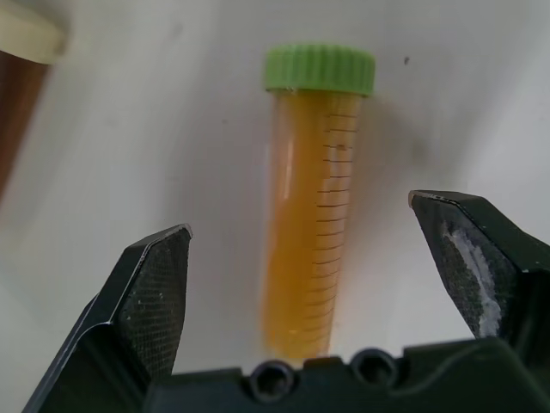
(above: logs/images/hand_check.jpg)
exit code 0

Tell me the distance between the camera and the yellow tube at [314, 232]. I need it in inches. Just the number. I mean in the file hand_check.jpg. 4.2
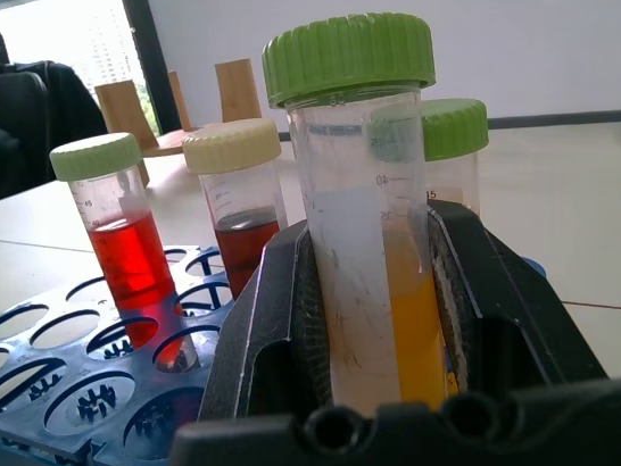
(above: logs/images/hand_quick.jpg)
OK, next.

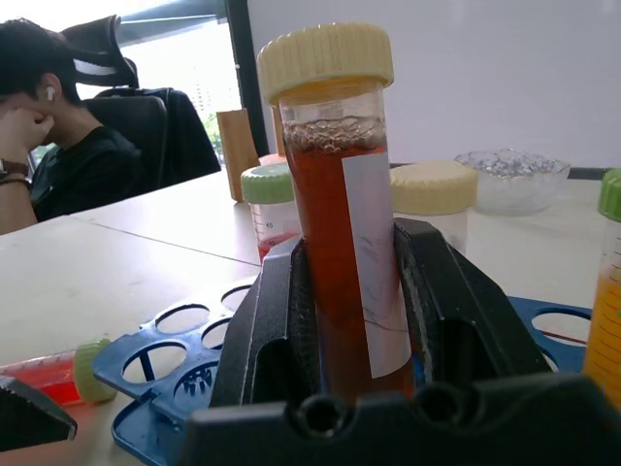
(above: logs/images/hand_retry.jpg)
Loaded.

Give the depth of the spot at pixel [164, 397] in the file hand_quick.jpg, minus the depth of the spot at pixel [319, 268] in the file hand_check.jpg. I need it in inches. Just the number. 1.1
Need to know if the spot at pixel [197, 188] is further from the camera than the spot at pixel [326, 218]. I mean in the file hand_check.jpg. yes
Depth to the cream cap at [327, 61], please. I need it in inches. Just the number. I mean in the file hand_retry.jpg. 3.0
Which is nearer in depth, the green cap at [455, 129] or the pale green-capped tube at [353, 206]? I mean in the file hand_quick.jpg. pale green-capped tube
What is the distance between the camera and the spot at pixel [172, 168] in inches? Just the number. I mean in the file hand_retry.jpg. 38.4
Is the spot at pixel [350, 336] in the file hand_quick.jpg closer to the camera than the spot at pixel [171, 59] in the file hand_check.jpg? yes
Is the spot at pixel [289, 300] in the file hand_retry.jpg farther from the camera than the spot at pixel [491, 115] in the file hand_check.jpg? no
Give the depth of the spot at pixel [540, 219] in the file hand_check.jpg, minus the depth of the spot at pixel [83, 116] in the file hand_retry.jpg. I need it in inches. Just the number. -31.7
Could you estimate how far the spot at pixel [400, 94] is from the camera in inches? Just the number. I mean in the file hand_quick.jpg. 3.0
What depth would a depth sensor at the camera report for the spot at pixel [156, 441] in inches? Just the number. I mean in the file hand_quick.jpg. 5.0
